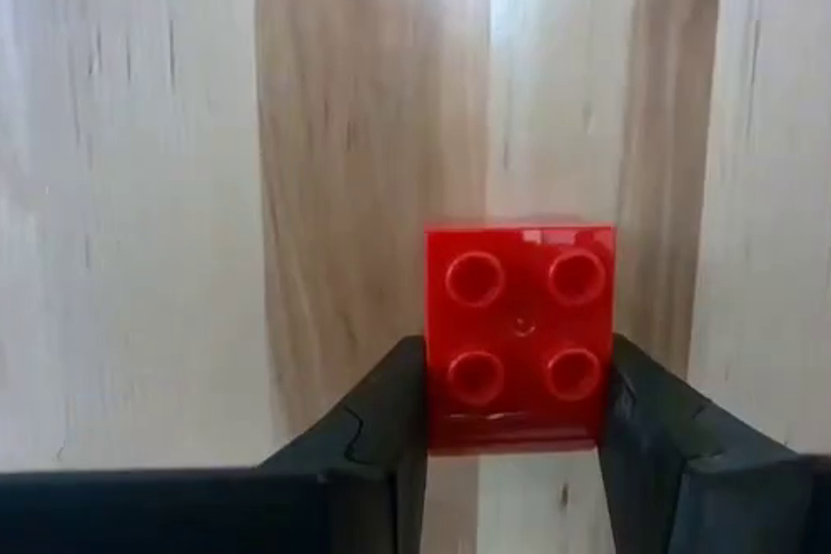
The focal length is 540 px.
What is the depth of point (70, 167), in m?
0.104
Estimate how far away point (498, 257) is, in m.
0.088
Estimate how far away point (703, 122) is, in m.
0.107
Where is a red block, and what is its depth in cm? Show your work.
Pixel: (519, 281)
Edges: (519, 227), (519, 449)
Size in pixels = 449 - 227 = 222 px
Real size ≈ 3.8 cm
Distance = focal length · real size / size in pixels = 540 · 3.8 / 222 = 9.2 cm
